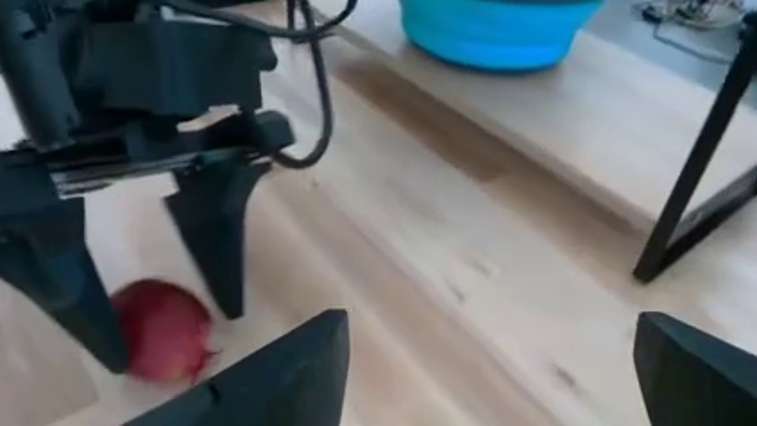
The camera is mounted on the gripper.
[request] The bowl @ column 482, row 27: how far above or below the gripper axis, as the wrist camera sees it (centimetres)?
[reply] In the gripper's own frame, the bowl @ column 482, row 27's up/down displacement from the approach line is 5.0 centimetres up.
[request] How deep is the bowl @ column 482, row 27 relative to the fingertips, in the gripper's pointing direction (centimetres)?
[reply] Measured along the approach axis, the fingertips are short of the bowl @ column 482, row 27 by 33.8 centimetres.
